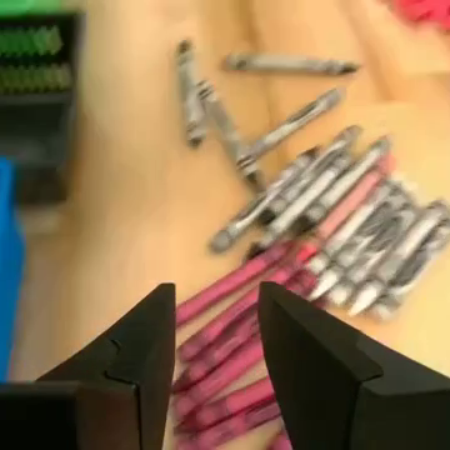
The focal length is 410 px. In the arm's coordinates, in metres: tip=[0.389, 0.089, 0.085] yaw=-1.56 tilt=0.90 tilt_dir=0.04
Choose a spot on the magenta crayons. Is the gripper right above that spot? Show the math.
Magenta crayons: at (238, 363)
Going straight down, the gripper lands at: (212, 365)
Gap right in the image ≈ 0.012 m
Gap up in the image ≈ 0.002 m
Image right, in the arm's axes = (cos(yaw), sin(yaw)) = (cos(-1.56), sin(-1.56)) = (0.011, -1.000)
Image up, in the arm's axes = (-sin(yaw), cos(yaw)) = (1.000, 0.011)
Move = gap right · image right + gap up · image up = 0.012 · (0.011, -1.000) + 0.002 · (1.000, 0.011) = (0.002, -0.012) m
New position = tip + move = (0.389, 0.089) + (0.002, -0.012) = (0.391, 0.077) m
Distance to move = √(0.002² + (-0.012)²) = 0.012 m
Lined up (within 0.02 m)? 0.012 < 0.02, so yes
